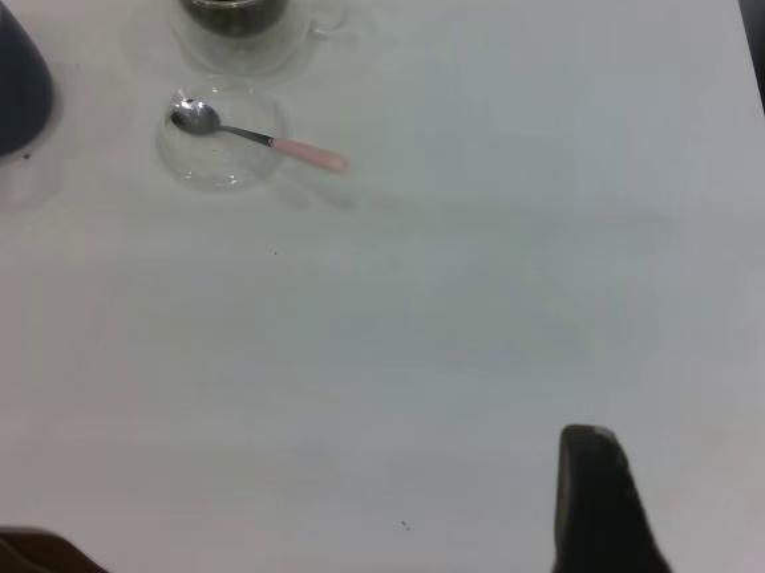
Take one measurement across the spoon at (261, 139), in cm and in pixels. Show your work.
Actual size: about 12.7 cm
Endpoints: (172, 110), (346, 167)
Size in pixels = sqrt((346 - 172)^2 + (167 - 110)^2) = 183 px
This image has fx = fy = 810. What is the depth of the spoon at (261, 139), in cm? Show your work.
Depth = focal length * actual size / size in pixels = 810 * 12.7 / 183 = 56.2 cm
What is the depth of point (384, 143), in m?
0.55
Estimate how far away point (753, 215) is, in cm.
53.9
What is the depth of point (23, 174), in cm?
52.6
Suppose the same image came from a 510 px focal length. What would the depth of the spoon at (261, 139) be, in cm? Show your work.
Depth = focal length * actual size / size in pixels = 510 * 12.7 / 183 = 35.4 cm
